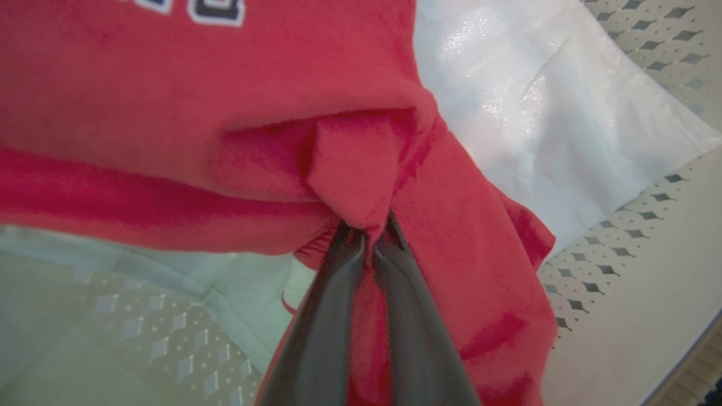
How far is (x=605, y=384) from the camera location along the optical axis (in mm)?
110

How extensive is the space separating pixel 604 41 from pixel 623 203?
93 millimetres

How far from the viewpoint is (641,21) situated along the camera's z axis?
0.139 metres

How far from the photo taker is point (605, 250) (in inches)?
5.69

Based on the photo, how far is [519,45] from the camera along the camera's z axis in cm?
15.8

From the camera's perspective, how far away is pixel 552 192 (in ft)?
0.555

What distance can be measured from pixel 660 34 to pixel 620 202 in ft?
0.305

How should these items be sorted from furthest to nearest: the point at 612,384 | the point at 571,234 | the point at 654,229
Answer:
the point at 571,234 → the point at 654,229 → the point at 612,384

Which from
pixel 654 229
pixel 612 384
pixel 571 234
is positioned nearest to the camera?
pixel 612 384

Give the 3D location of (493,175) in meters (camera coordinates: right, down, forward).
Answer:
(0.081, -0.012, 0.169)

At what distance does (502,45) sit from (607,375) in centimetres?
17.5

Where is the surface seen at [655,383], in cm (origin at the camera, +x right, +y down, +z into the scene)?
(11.6, 7.5, 9.9)

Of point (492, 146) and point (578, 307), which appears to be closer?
point (578, 307)

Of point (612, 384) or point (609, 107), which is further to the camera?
point (609, 107)

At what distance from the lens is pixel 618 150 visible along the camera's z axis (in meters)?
0.154

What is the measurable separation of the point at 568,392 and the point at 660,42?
7.32 inches

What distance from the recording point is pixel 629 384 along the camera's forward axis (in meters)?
0.105

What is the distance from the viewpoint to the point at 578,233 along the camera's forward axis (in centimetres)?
16.1

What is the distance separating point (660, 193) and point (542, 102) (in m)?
0.079

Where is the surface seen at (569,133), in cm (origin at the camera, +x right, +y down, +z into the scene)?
(12.3, -3.6, 15.9)

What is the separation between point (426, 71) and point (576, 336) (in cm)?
16.1

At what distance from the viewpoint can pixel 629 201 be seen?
15.0 centimetres

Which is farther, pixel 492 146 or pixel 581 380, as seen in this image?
pixel 492 146
